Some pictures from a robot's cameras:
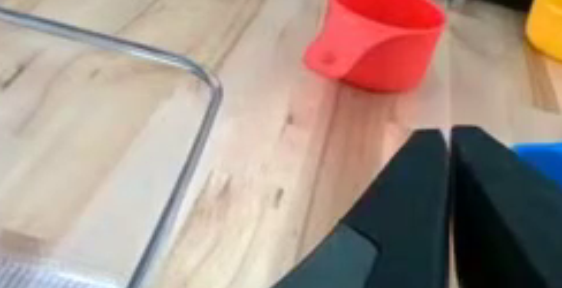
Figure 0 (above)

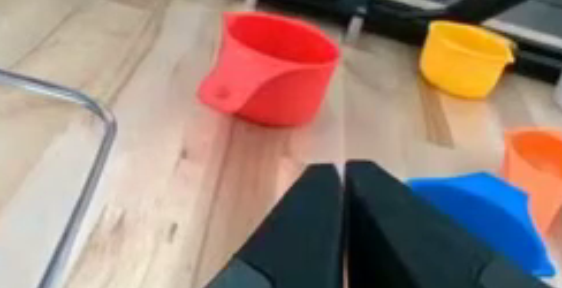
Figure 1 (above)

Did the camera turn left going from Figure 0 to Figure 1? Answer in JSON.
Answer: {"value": "no"}
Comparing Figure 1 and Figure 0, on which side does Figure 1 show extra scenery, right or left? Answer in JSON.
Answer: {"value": "right"}
